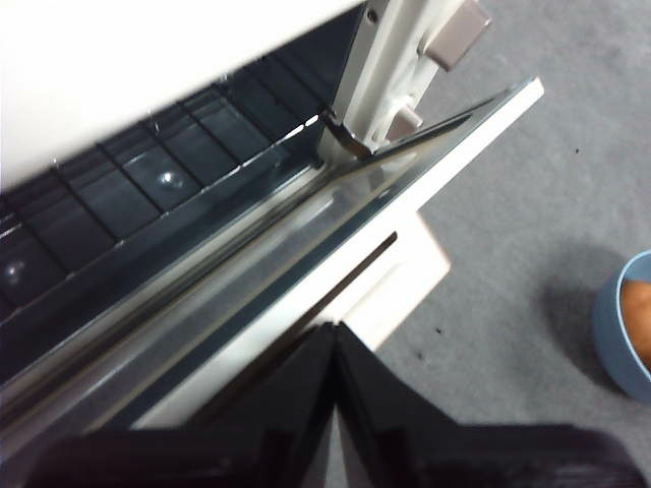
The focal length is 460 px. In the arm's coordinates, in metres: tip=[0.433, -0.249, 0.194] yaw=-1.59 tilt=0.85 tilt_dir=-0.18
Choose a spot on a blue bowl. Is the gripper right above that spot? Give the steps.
Blue bowl: pixel (625, 366)
Going straight down, the gripper lands at: (285, 427)
Gap right in the image ≈ 0.228 m
Gap up in the image ≈ 0.038 m
Image right, in the arm's axes = (cos(yaw), sin(yaw)) = (cos(-1.59), sin(-1.59)) = (-0.019, -1.000)
Image up, in the arm's axes = (-sin(yaw), cos(yaw)) = (1.000, -0.019)
Move = gap right · image right + gap up · image up = 0.228 · (-0.019, -1.000) + 0.038 · (1.000, -0.019) = (0.034, -0.229) m
Target = tip + move = (0.433, -0.249) + (0.034, -0.229) = (0.467, -0.478) m
Length of the move = √(0.034² + (-0.229)²) = 0.232 m
Lined up (within 0.02 m)? 0.232 ≥ 0.02, so no
